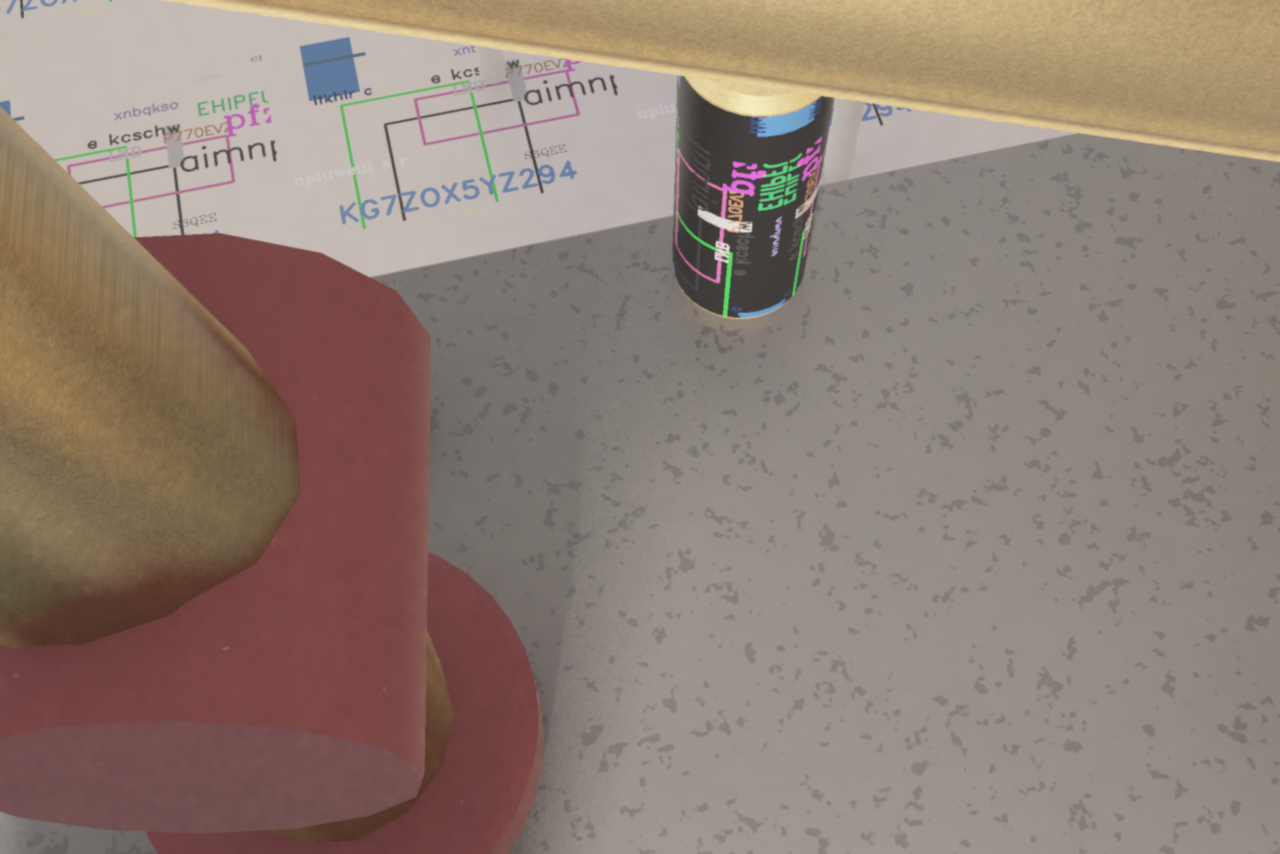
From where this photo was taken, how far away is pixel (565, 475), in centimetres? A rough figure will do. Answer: 56 cm
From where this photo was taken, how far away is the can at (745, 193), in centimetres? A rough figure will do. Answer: 51 cm
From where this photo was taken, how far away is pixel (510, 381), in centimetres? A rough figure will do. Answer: 57 cm
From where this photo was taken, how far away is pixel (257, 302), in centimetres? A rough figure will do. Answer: 32 cm
